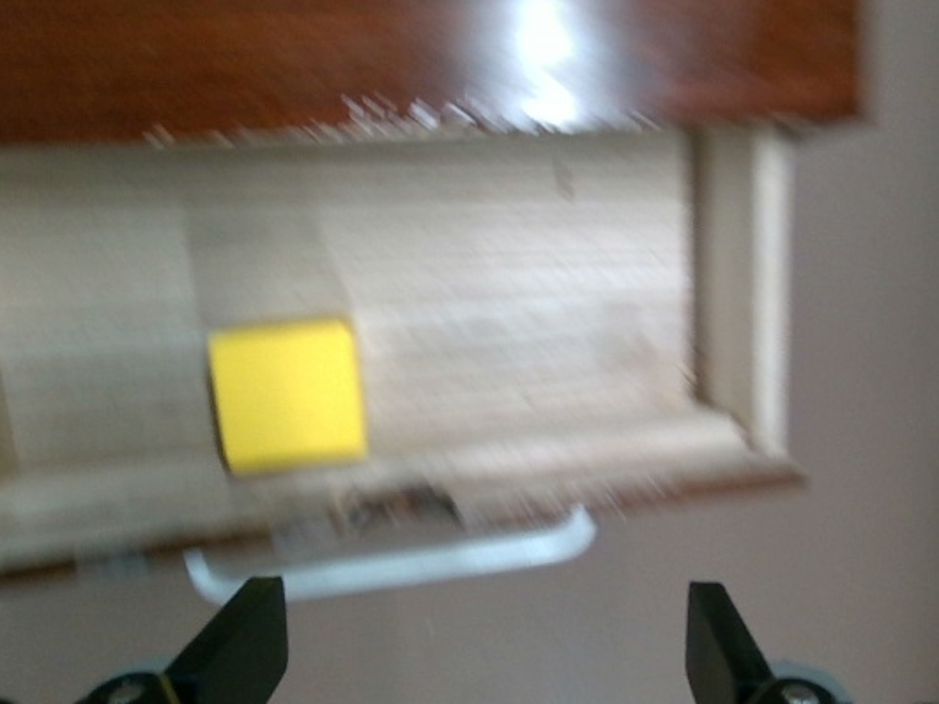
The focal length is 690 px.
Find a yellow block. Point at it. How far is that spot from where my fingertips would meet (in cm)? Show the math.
Where the fingertips would meet: at (493, 598), depth ≈ 16.4 cm
Yellow block: at (285, 397), depth ≈ 26.6 cm
Forward = object depth - fingertip depth = 26.6 - 16.4 = 10.2 cm
Right of the fingertips ≈ -8.7 cm
Down from the fingertips ≈ -4.1 cm
Distance = sqrt(forward^2 + right^2 + down^2) = sqrt(10.2^2 + (-8.7)^2 + (-4.1)^2) = 14.0 cm
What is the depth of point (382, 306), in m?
0.297
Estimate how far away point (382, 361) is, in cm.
30.0
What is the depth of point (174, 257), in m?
0.275
